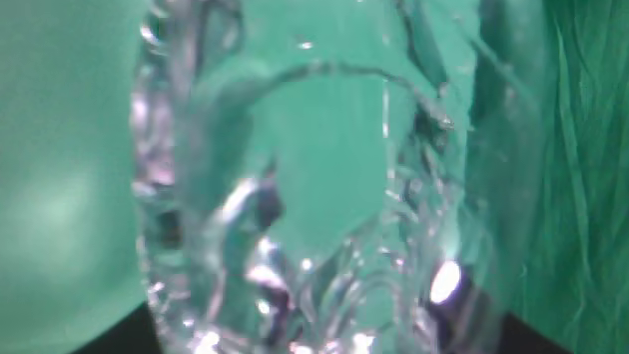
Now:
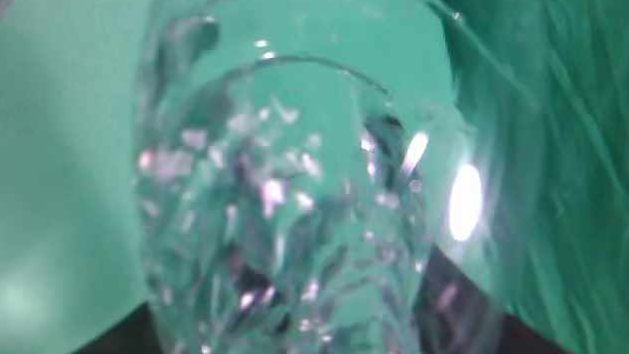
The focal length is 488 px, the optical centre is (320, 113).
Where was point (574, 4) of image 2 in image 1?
[602, 89]
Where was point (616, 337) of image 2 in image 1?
out of view
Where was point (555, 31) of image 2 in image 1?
[576, 108]
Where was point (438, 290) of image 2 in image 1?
on the gripper
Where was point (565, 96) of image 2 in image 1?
[565, 170]
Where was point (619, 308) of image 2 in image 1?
out of view
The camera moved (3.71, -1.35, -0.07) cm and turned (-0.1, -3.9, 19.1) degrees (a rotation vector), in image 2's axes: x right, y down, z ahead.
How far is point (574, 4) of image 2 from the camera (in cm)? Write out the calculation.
Match in image 1: (602, 89)
Lens distortion: small
Corrected for the turn = (602, 89) rotated by (0.1, 3.9, -19.1) degrees = (623, -13)
Shift in x = 623 - 574 = 49 px
Pixels from centre = 623 - 320 = 303 px
Depth = (focal length × move right - pixels from centre × move ahead) / shift = (488 × 3.71 - 303 × (-0.07)) / 49 = (1810.48 - (-21.21)) / 49 = 1831.69 / 49 = 37.4 cm
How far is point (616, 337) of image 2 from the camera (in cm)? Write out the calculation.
Match in image 1: out of view, so can't triangulate
Estimated depth ≈ 36.0 cm
